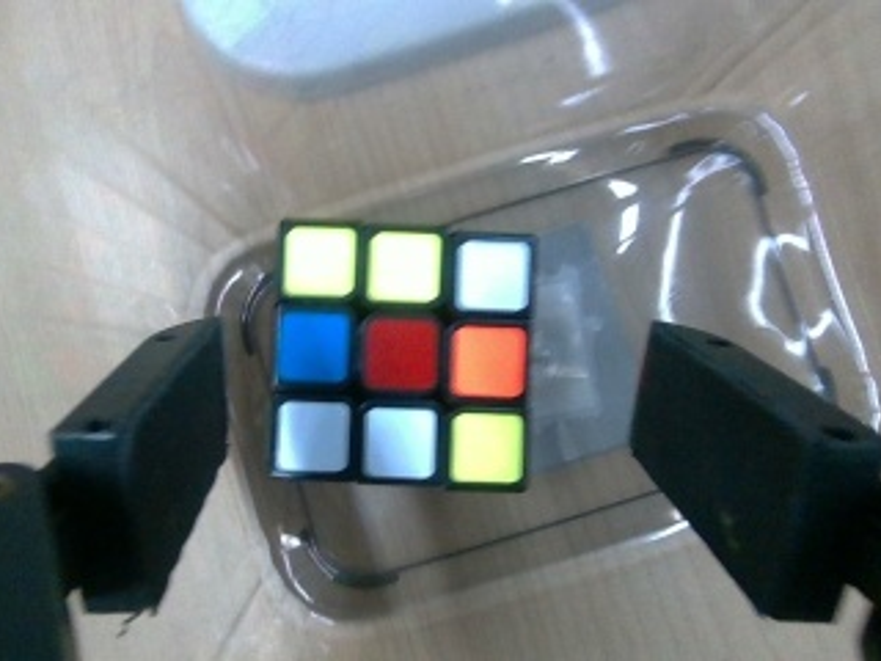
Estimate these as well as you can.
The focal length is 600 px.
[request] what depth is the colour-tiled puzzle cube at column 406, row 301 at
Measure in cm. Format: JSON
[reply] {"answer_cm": 13}
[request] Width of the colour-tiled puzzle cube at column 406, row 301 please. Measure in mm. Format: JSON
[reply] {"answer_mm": 53}
